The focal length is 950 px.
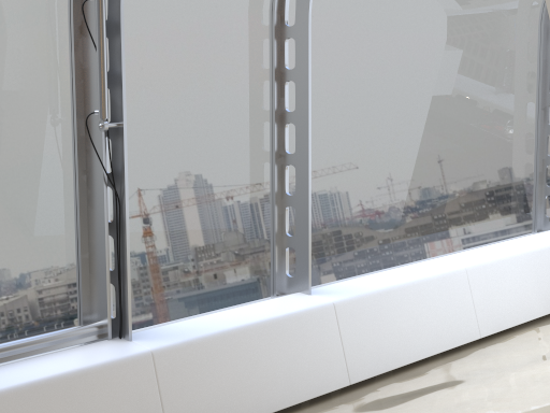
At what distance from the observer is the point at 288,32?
6597 mm

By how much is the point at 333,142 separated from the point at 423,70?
3.95ft

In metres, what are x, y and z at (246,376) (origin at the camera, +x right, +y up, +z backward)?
(-0.18, -1.06, -5.99)

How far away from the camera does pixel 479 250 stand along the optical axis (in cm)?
823

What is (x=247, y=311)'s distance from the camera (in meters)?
6.34

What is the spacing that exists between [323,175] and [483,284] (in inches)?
66.6

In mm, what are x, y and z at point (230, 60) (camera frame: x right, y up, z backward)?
(-301, 983, -6406)

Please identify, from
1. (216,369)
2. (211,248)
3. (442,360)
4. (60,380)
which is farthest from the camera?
(442,360)

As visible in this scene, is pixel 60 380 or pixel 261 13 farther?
pixel 261 13

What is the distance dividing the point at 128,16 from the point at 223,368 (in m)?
2.23

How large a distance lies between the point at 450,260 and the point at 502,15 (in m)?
2.34

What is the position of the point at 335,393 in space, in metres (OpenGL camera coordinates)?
(0.42, -1.30, -6.71)

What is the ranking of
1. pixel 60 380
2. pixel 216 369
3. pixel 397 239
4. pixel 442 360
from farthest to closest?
pixel 397 239, pixel 442 360, pixel 216 369, pixel 60 380

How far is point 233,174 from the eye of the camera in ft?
21.5

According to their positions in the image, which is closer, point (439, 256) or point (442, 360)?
point (442, 360)

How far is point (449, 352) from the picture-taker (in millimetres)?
7587

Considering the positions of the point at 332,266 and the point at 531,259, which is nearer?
the point at 332,266

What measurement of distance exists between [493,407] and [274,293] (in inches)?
85.9

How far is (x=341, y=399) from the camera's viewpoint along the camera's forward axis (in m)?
6.39

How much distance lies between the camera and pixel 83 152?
566 centimetres

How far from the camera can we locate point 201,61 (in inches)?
246

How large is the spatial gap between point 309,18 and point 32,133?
6.85 ft

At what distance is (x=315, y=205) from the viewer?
713 centimetres
